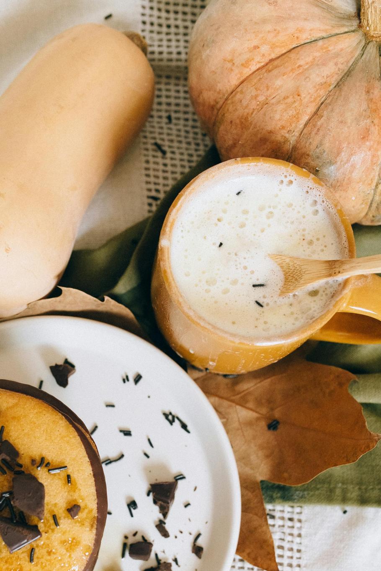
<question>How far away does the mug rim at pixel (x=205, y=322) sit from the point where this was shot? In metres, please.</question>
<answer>0.315</answer>
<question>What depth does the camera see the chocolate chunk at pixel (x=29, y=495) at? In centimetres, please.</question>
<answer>30.3</answer>
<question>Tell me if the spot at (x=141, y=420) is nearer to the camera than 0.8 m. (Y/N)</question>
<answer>Y</answer>
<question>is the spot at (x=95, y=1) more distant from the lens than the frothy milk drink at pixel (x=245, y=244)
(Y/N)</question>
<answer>Y</answer>
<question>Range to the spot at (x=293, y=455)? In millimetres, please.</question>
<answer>377</answer>
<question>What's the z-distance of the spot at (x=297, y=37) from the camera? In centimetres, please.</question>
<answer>34.2</answer>
